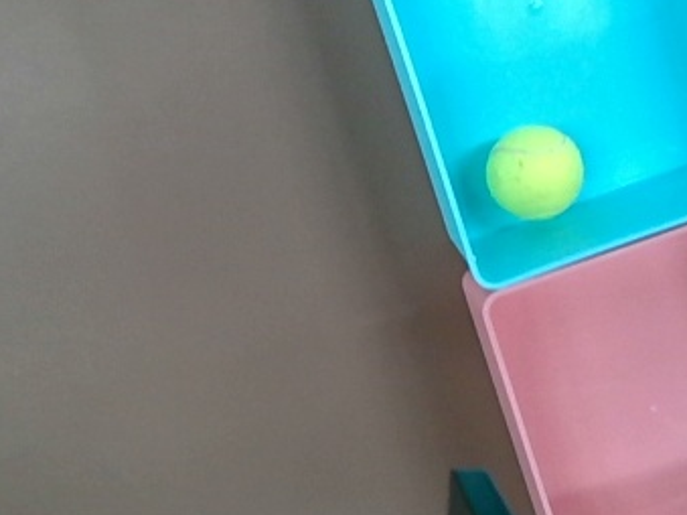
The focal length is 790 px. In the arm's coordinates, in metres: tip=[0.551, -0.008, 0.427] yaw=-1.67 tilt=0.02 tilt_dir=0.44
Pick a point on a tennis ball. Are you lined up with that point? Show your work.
Tennis ball: pixel (536, 163)
Spot straight below the gripper: (263, 226)
Gap right in the picture ≈ 0.186 m
Gap up in the picture ≈ 0.048 m
Picture right, in the arm's axes = (cos(yaw), sin(yaw)) = (cos(-1.67), sin(-1.67)) = (-0.099, -0.995)
Picture up, in the arm's axes = (-sin(yaw), cos(yaw)) = (0.995, -0.099)
Move = gap right × picture right + gap up × picture up = 0.186 × (-0.099, -0.995) + 0.048 × (0.995, -0.099) = (0.029, -0.190) m
Goal = tip + move = (0.551, -0.008) + (0.029, -0.190) = (0.580, -0.198) m
Length of the move = √(0.029² + (-0.190)²) = 0.192 m
Lined up (within 0.02 m)? 0.192 ≥ 0.02, so no
